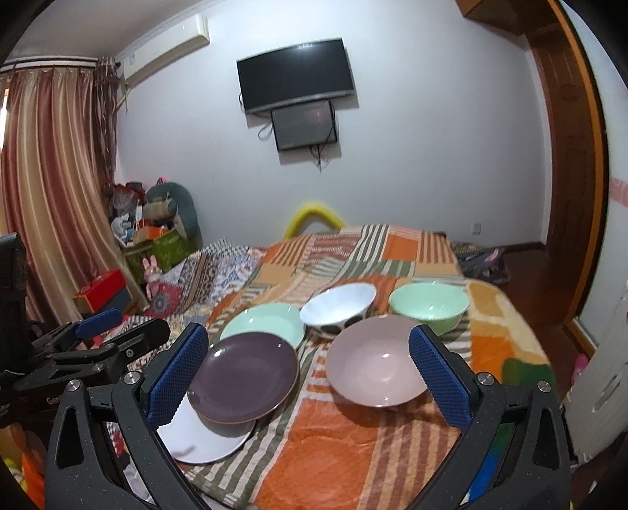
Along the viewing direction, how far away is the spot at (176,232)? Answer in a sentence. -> It's about 1.609 metres away.
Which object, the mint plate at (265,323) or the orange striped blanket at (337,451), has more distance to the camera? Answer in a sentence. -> It's the mint plate.
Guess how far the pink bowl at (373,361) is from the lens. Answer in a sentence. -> It's 0.336 metres away.
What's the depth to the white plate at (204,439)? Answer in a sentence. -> It's 0.265 metres away.
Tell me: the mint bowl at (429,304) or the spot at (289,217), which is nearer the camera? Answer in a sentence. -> The mint bowl at (429,304) is nearer.
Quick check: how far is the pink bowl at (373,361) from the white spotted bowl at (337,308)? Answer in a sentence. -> It comes to 0.155 metres.
